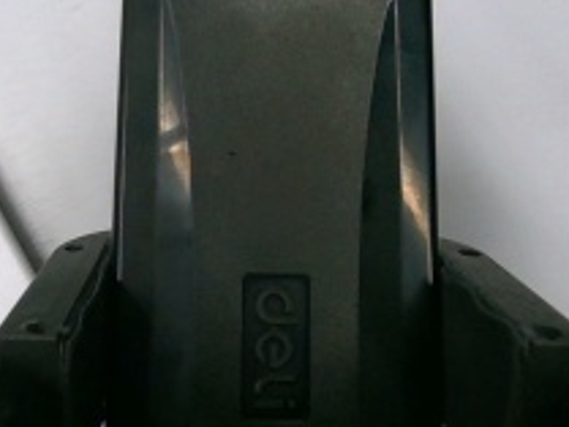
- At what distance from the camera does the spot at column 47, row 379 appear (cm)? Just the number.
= 5.9
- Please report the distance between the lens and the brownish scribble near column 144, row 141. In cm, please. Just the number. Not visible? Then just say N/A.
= N/A
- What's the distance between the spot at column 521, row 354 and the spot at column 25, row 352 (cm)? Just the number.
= 5.1
